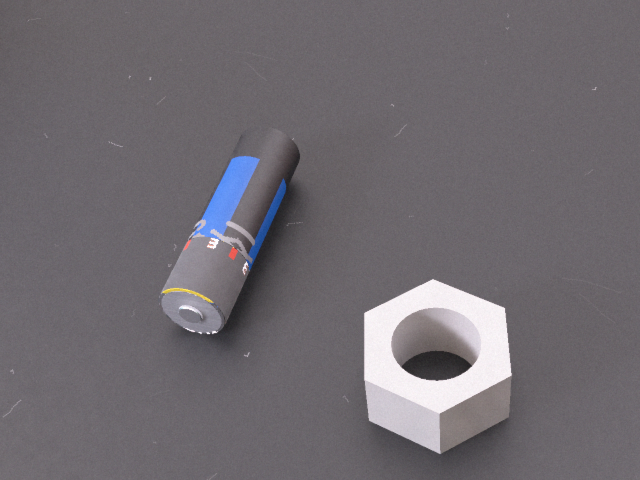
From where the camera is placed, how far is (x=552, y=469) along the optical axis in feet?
1.00

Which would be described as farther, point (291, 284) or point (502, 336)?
point (291, 284)

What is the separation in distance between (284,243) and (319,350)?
0.04m

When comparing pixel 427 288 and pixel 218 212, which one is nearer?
pixel 427 288

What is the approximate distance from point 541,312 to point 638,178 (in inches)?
2.51

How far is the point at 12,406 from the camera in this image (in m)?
0.33

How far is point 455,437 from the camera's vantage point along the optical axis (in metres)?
0.31

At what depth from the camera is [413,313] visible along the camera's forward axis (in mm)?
317

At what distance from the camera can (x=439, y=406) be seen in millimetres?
296

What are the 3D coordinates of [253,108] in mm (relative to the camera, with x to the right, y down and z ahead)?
(-24, -47, 408)

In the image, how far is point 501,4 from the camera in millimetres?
434

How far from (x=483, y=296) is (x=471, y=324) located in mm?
32

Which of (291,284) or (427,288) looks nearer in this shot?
(427,288)

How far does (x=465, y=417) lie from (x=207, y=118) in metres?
0.16

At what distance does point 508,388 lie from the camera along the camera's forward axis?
0.998ft

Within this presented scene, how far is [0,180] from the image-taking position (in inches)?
15.59

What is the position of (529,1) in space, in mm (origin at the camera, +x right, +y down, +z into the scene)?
(79, -90, 434)
